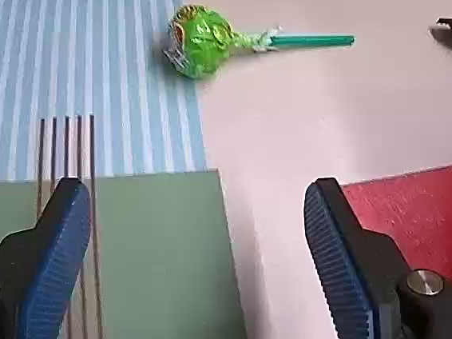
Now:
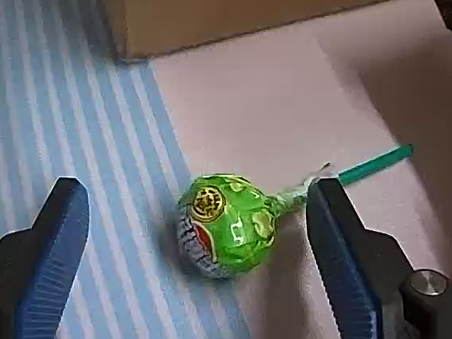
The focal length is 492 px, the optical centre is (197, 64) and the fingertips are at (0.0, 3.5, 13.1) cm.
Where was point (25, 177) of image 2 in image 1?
[73, 14]
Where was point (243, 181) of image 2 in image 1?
[213, 11]
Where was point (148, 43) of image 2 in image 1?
out of view
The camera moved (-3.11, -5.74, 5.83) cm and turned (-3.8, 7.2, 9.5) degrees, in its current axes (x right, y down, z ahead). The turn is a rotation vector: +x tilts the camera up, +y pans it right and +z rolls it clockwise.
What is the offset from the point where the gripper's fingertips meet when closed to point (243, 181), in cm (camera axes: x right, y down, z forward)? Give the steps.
In image 1: (213, 11)
Lens distortion: small
Corrected for the turn = (213, 11) rotated by (3.8, -7.2, -9.5) degrees = (139, -19)
Shift in y = -19 − 181 = -200 px
Pixels from centre = -19 − 64 = -83 px
Depth = (focal length × move down − pixels from centre × move ahead) ÷ shift = (492 × (-5.74) − (-83) × 5.83) ÷ (-200) = (-2824.08 − (-483.89)) ÷ (-200) = -2340.19 ÷ (-200) = 11.7 cm
Right of the camera = (x − centre x) × depth ÷ focal length = (243 − 197) × 11.7 ÷ 492 = 1.1 cm
Down from the camera = (y − centre y) × depth ÷ focal length = (181 − 64) × 11.7 ÷ 492 = 2.8 cm
Offset = (right, down, depth) − fingertips = (1.1, 2.8, 11.7) − (0.0, 3.5, 13.1) = (1.1, -0.7, -1.4) cm
Between the fingers? yes
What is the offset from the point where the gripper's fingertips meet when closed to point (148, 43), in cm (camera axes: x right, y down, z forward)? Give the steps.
In image 1: out of view, so can't triangulate
Depth ≈ 14.6 cm
Right of the camera = (x − centre x) × depth ÷ focal length = (148 − 197) × 14.6 ÷ 492 = -1.5 cm
Down from the camera = (y − centre y) × depth ÷ focal length = (43 − 64) × 14.6 ÷ 492 = -0.6 cm
Offset = (right, down, depth) − fingertips = (-1.5, -0.6, 14.6) − (0.0, 3.5, 13.1) = (-1.5, -4.1, 1.5) cm
Between the fingers? no
